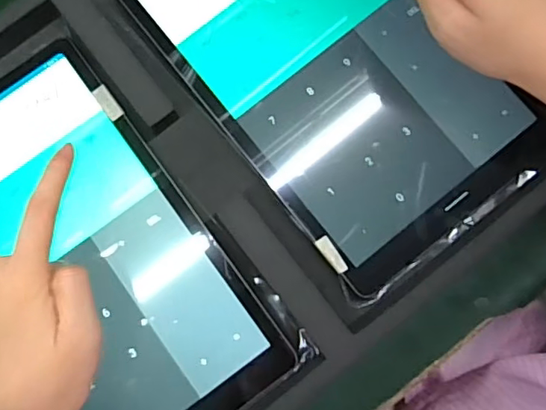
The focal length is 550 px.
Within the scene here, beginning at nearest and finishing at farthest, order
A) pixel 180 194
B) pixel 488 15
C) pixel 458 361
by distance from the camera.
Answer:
pixel 488 15, pixel 180 194, pixel 458 361

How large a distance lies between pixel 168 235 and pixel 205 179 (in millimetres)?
42

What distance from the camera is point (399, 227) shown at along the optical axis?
13.53 inches

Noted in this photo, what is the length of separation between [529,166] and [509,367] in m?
0.125

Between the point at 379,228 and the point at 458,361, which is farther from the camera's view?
the point at 458,361

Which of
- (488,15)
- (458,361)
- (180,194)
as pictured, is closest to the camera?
(488,15)

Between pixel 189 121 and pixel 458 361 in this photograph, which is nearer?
pixel 189 121

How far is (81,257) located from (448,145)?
0.780 ft

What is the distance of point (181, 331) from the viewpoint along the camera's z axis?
33.3cm

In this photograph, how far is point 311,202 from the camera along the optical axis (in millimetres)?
341

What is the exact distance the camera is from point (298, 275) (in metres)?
0.321

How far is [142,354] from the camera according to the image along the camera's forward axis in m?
0.329

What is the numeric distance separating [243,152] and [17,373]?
0.574ft

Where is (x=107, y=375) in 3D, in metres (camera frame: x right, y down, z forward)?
(-0.100, 0.100, 0.327)

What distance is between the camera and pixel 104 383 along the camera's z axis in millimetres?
327

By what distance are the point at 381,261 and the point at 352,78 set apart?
11.5cm

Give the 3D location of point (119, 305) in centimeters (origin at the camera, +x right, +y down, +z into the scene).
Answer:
(-9.5, 6.0, 33.1)

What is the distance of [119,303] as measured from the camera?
0.331m

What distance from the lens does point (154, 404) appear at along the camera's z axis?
328 mm

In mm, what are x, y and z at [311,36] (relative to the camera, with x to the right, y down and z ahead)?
(23, -109, 348)

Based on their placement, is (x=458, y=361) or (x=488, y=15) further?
(x=458, y=361)

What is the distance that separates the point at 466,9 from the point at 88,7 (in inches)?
8.63

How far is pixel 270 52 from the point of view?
0.347 m
